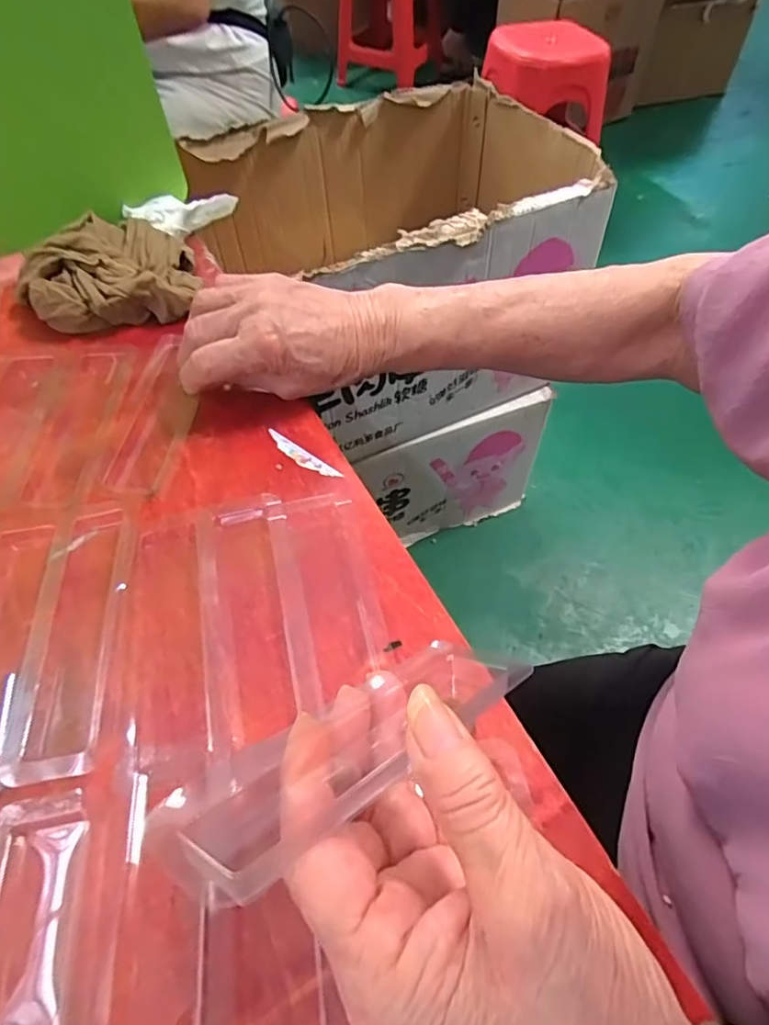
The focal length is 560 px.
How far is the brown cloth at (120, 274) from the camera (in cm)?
41.5
